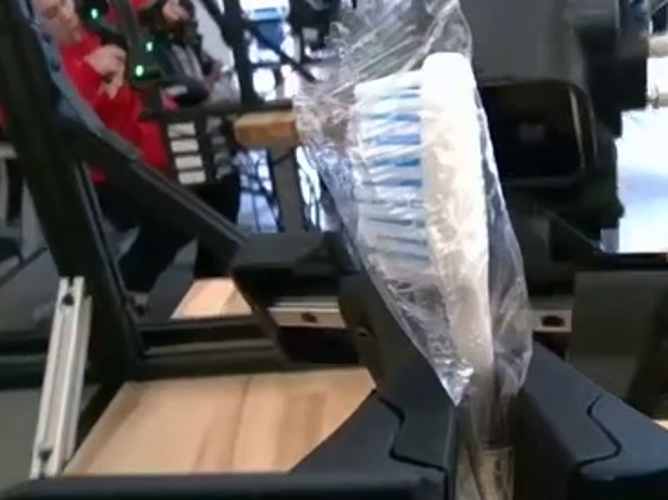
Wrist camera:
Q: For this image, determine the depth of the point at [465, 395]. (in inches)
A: 3.2 in
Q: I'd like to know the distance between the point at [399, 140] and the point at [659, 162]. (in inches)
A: 133.1 in
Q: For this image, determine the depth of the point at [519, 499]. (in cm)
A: 7.9 cm
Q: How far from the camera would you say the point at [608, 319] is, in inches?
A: 5.6 in
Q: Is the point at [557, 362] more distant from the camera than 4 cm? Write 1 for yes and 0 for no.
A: 1
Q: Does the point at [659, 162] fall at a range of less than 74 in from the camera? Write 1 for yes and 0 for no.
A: 0
